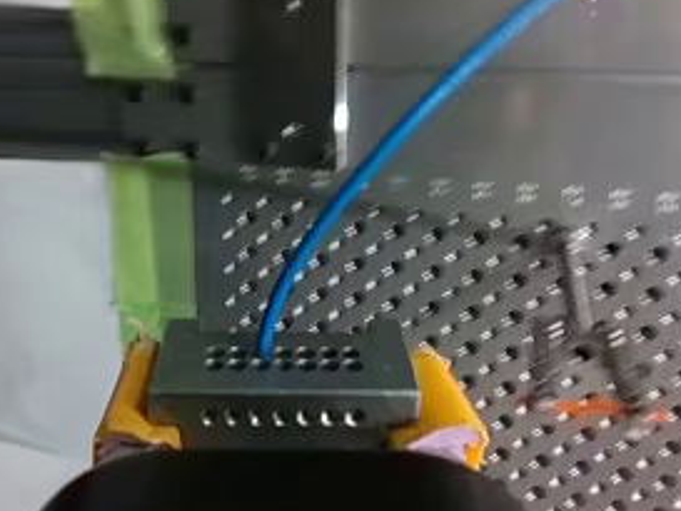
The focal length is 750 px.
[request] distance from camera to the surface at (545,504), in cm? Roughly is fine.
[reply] Around 42 centimeters.
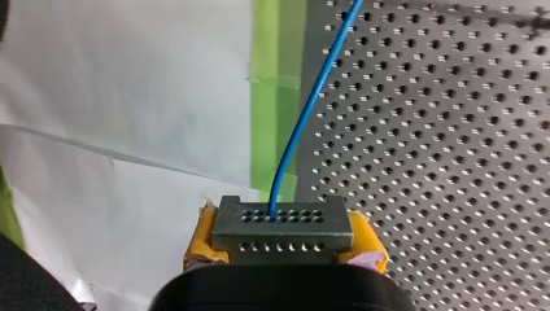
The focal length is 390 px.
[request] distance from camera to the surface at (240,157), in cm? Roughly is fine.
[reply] Around 43 centimeters.
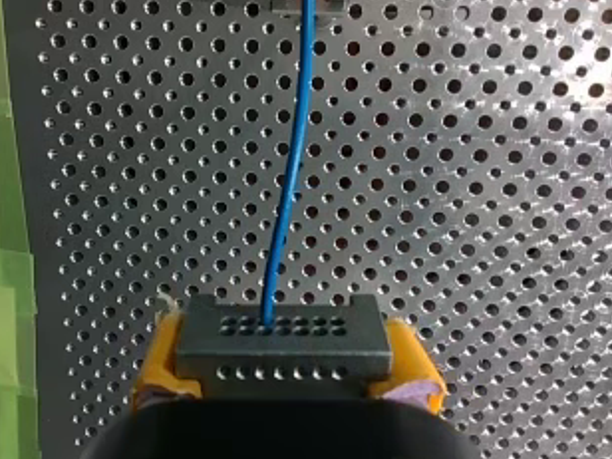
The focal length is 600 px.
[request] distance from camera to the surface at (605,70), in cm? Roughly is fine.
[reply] Around 35 centimeters.
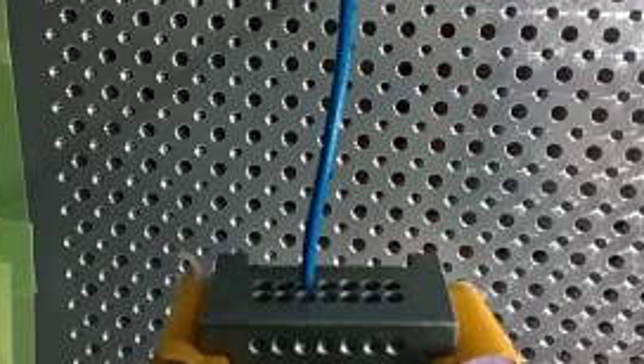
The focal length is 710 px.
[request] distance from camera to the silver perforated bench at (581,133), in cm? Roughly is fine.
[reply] Around 38 centimeters.
